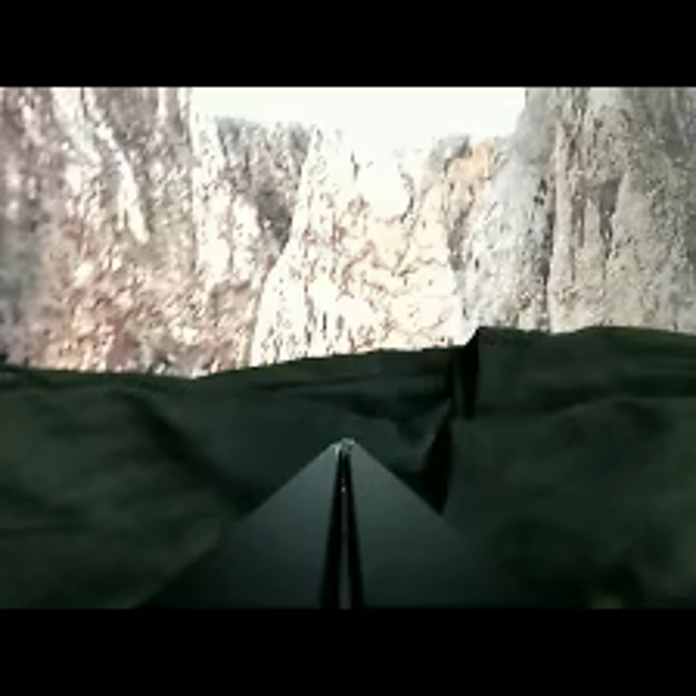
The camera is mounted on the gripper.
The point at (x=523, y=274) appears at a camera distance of 38 centimeters.
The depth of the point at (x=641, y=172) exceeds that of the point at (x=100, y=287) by 7 centimeters.
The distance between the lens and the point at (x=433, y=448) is 37 centimeters.
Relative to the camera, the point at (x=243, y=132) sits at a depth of 35 centimeters.
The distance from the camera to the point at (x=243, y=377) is 35 centimeters.
